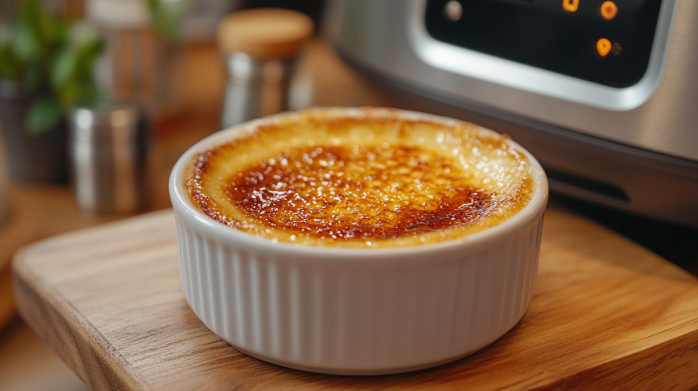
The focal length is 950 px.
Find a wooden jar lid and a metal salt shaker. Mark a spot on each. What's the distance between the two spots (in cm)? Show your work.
Wooden jar lid: pixel (264, 32), depth ≈ 43.3 cm
Metal salt shaker: pixel (260, 60), depth ≈ 43.9 cm
Gap in the image plane ≈ 1.2 cm
Depth gap = 43.9 − 43.3 = 0.6 cm
Total distance = √(gap in the image plane² + depth gap²) = √(1.2² + 0.6²) = 1.3 cm
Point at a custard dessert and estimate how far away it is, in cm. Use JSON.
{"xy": [360, 177], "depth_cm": 29.3}
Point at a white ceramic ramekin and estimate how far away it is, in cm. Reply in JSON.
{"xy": [356, 287], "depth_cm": 24.5}
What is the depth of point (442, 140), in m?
0.315
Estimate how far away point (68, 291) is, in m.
0.294
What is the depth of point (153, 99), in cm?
49.8
